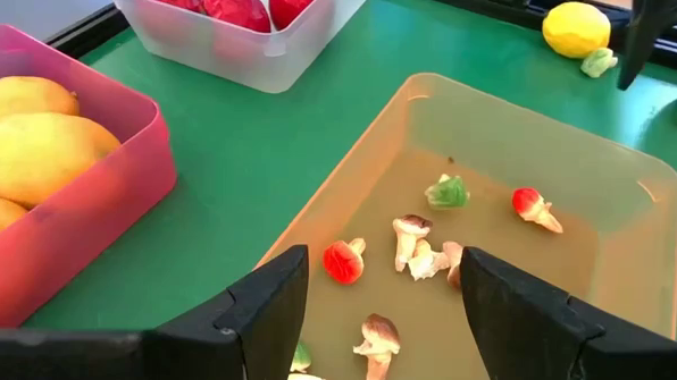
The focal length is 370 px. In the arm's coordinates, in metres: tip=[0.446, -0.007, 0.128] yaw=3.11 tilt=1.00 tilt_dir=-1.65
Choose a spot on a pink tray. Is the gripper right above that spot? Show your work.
Pink tray: pixel (41, 251)
Where the gripper would land: (349, 373)
Offset right in the image: about -0.181 m
Offset up in the image: about 0.055 m
Image right, in the arm's axes = (cos(yaw), sin(yaw)) = (cos(3.11), sin(3.11)) = (-1.000, 0.032)
Image up, in the arm's axes = (-sin(yaw), cos(yaw)) = (-0.032, -1.000)
Move = offset right * image right + offset up * image up = -0.181 * (-1.000, 0.032) + 0.055 * (-0.032, -1.000) = (0.179, -0.061) m
Goal = tip + move = (0.446, -0.007) + (0.179, -0.061) = (0.625, -0.068) m
Length of the move = sqrt(0.179^2 + (-0.061)^2) = 0.189 m
Lined up (within 0.02 m)? 0.189 >= 0.02, so no
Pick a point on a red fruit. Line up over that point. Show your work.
Red fruit: pixel (283, 13)
Where the gripper would land: (349, 373)
Offset right in the image: about -0.066 m
Offset up in the image: about 0.316 m
Image right, in the arm's axes = (cos(yaw), sin(yaw)) = (cos(3.11), sin(3.11)) = (-1.000, 0.032)
Image up, in the arm's axes = (-sin(yaw), cos(yaw)) = (-0.032, -1.000)
Move = offset right * image right + offset up * image up = -0.066 * (-1.000, 0.032) + 0.316 * (-0.032, -1.000) = (0.056, -0.318) m
Goal = tip + move = (0.446, -0.007) + (0.056, -0.318) = (0.502, -0.325) m
Length of the move = sqrt(0.056^2 + (-0.318)^2) = 0.323 m
Lined up before the move (within 0.02 m)? 0.323 >= 0.02, so no
